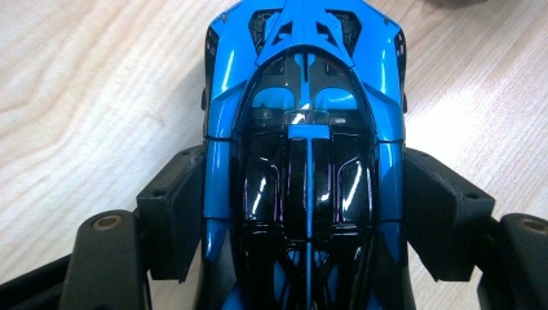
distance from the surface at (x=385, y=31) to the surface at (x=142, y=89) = 11.4cm
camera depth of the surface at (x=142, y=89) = 14.0cm
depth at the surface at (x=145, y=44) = 14.3cm
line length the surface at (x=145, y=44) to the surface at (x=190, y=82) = 3.1cm
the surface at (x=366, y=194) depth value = 7.9cm
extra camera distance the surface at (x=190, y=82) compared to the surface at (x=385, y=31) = 5.6cm
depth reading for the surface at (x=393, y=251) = 7.7cm
